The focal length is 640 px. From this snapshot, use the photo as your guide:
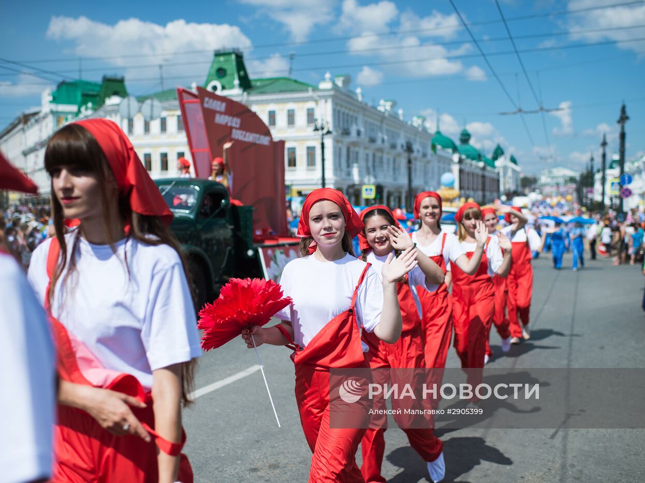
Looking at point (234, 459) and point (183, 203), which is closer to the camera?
point (234, 459)

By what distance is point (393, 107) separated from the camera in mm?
78220

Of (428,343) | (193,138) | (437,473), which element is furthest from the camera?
(193,138)

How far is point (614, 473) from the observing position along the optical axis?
4.41 metres

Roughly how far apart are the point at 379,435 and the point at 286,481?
888 mm

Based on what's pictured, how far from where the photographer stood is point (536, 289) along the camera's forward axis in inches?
636

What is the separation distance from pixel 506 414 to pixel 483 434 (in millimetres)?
643

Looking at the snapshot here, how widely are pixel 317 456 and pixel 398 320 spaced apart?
770mm

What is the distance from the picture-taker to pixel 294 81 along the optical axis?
60094 mm

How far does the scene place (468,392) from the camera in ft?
20.9

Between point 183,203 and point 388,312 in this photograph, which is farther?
point 183,203

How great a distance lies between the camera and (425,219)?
18.7 feet

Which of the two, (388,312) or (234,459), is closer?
(388,312)

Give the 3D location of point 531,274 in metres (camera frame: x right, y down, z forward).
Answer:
(3.22, 0.52, 9.80)

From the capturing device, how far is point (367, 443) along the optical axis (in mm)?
3782

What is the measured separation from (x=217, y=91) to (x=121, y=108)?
45190mm

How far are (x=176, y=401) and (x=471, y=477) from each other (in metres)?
3.15

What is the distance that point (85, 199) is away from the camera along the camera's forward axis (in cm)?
193

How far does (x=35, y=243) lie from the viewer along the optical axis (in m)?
17.7

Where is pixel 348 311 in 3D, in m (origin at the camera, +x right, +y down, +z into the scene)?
(0.13, 0.35, 3.23)

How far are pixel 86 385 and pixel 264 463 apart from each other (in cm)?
305

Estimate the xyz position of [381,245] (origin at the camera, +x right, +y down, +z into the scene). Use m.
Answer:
(0.41, 0.03, 4.44)

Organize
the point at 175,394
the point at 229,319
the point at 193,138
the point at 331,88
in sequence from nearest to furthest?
1. the point at 175,394
2. the point at 229,319
3. the point at 193,138
4. the point at 331,88
